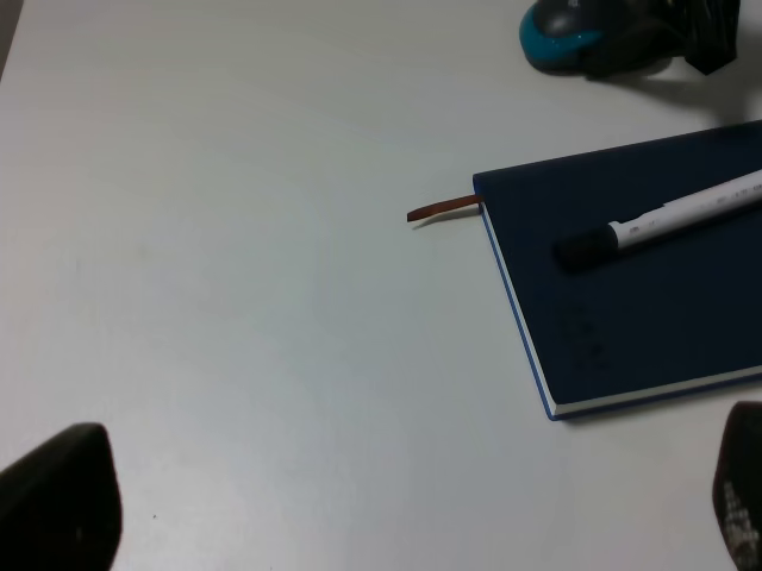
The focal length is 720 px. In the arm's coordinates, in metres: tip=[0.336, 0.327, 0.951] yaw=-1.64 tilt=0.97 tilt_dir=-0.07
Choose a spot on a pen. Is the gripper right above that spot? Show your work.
Pen: pixel (679, 219)
Going straight down, the gripper lands: below the picture
Error right in the picture ≈ 0.157 m
Error up in the picture ≈ 0.199 m
Picture right, in the arm's axes = (cos(yaw), sin(yaw)) = (cos(-1.64), sin(-1.64)) = (-0.069, -0.998)
Picture up, in the arm's axes = (-sin(yaw), cos(yaw)) = (0.998, -0.069)
Move = error right · picture right + error up · picture up = 0.157 · (-0.069, -0.998) + 0.199 · (0.998, -0.069) = (0.188, -0.170) m
Target = tip + move = (0.336, 0.327) + (0.188, -0.170) = (0.524, 0.157) m
Length of the move = √(0.188² + (-0.170)²) = 0.253 m
Lined up (within 0.02 m)? 0.253 ≥ 0.02, so no
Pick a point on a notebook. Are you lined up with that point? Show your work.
Notebook: pixel (643, 322)
Going straight down, the gripper lands: below the picture
Error right in the picture ≈ 0.129 m
Error up in the picture ≈ 0.141 m
Picture right, in the arm's axes = (cos(yaw), sin(yaw)) = (cos(-1.64), sin(-1.64)) = (-0.069, -0.998)
Picture up, in the arm's axes = (-sin(yaw), cos(yaw)) = (0.998, -0.069)
Move = error right · picture right + error up · picture up = 0.129 · (-0.069, -0.998) + 0.141 · (0.998, -0.069) = (0.132, -0.138) m
Target = tip + move = (0.336, 0.327) + (0.132, -0.138) = (0.468, 0.189) m
Length of the move = √(0.132² + (-0.138)²) = 0.191 m
Lined up (within 0.02 m)? 0.191 ≥ 0.02, so no
